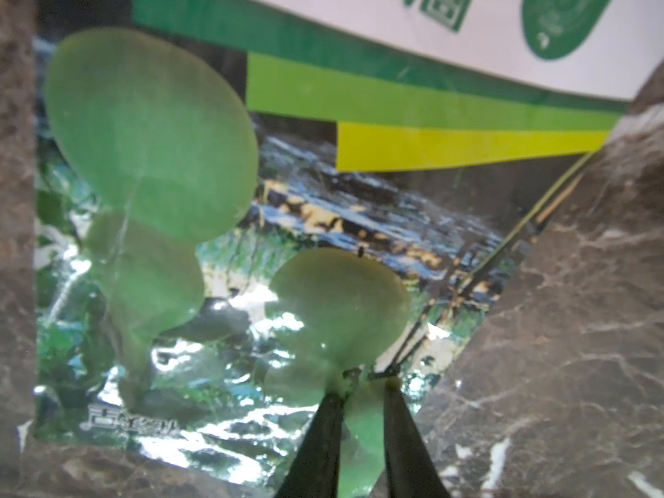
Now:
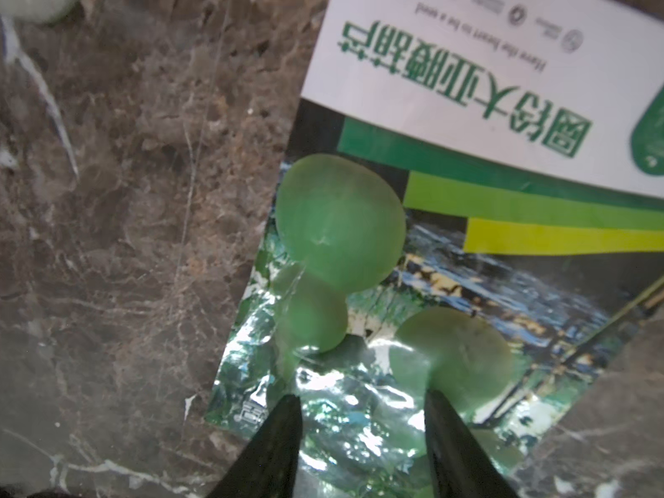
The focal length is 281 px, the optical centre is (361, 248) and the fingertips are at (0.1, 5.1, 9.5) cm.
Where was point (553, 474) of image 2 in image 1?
[454, 442]
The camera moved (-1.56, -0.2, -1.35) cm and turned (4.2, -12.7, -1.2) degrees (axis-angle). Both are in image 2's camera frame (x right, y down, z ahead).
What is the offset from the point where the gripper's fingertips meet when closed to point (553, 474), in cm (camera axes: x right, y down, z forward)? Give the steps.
In image 1: (454, 442)
Lens distortion: small
With the camera's turn undone = (454, 442) rotated by (-4.2, 12.7, 1.2) degrees = (533, 501)
Disparity in y = 501 - 474 = 27 px
Pixels from centre = 501 - 248 = 253 px
Depth = (focal length * move down - pixels from centre * move ahead) / disparity = (281 * (-0.2) - 253 * (-1.35)) / 27 = (-56.2 - (-341.55)) / 27 = 285.35 / 27 = 10.6 cm
Right of the camera: about 7.3 cm
Down from the camera: about 8.0 cm
Offset = (right, down, depth) - fingertips = (7.3, 8.0, 10.6) - (0.1, 5.1, 9.5) = (7.2, 2.9, 1.1) cm
Would closing now pinch that exact spot? no
